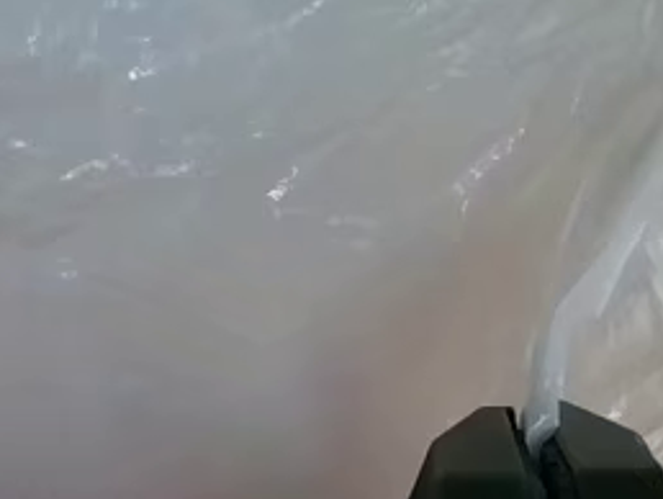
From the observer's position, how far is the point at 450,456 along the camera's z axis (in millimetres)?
78

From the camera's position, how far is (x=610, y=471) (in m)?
0.07

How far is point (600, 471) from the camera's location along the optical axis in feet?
0.24

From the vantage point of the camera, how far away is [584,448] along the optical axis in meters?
0.08

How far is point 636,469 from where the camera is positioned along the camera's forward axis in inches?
2.91
